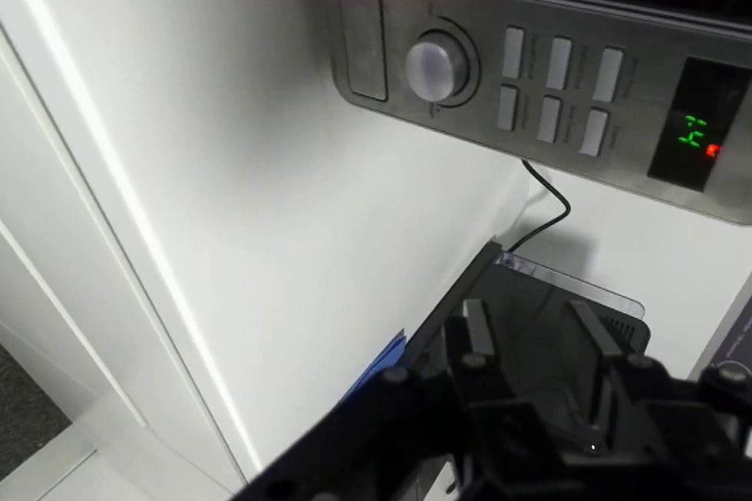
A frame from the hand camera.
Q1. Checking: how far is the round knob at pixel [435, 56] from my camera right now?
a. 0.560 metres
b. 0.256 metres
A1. b

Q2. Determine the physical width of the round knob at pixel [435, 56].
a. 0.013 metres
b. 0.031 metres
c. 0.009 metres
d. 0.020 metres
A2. b

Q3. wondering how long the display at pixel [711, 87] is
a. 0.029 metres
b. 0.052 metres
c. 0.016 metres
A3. b

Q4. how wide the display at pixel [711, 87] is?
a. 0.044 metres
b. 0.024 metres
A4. b

